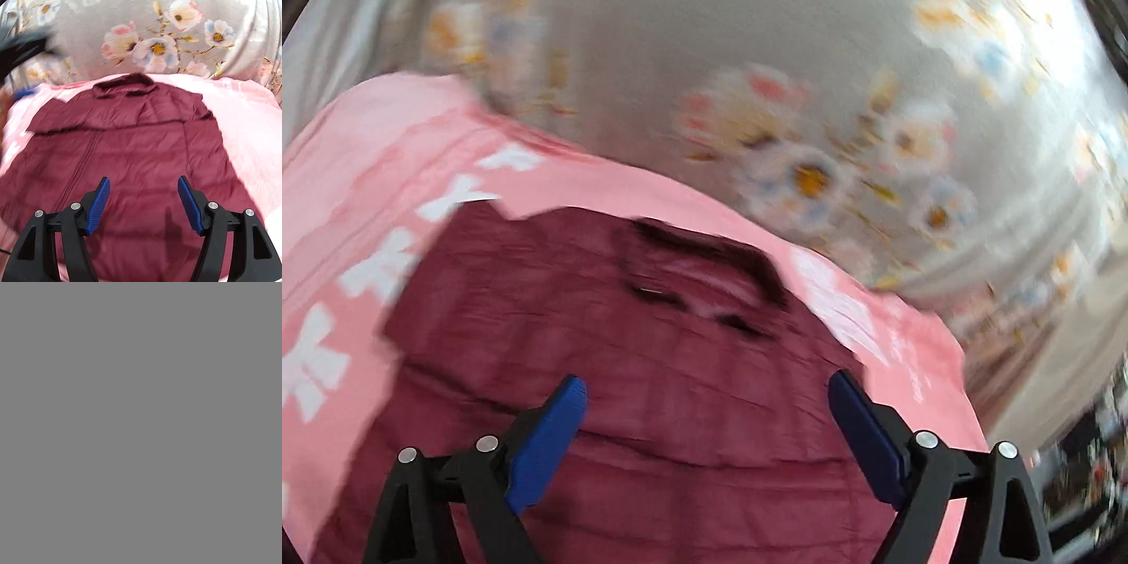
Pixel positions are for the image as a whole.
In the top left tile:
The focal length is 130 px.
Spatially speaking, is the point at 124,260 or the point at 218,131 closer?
the point at 124,260

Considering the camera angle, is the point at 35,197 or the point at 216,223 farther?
the point at 35,197

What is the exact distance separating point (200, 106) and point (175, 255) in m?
0.315

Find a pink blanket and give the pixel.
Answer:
(262, 151)

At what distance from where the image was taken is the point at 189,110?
0.309 meters

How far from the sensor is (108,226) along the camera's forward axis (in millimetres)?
118

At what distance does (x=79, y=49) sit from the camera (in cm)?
49.5

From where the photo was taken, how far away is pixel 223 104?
1.245 feet

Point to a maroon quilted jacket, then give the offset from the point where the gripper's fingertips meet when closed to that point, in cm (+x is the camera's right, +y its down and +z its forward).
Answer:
(134, 151), offset (-1.4, -2.3, 8.8)

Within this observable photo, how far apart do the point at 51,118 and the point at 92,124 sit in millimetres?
184

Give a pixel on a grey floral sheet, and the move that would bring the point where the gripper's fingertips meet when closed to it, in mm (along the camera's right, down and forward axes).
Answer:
(158, 43), offset (73, -486, 365)

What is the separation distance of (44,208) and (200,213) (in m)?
0.181

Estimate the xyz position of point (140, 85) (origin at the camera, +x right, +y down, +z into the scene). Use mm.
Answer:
(-3, -203, 465)

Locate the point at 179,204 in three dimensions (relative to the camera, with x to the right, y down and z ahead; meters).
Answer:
(0.045, 0.074, 0.140)

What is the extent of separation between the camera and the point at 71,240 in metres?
0.043

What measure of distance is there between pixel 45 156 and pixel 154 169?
0.742 ft

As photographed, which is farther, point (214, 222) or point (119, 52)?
point (119, 52)

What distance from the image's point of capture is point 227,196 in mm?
136

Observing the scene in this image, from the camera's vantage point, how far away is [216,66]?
20.87 inches

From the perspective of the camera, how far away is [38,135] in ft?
1.046
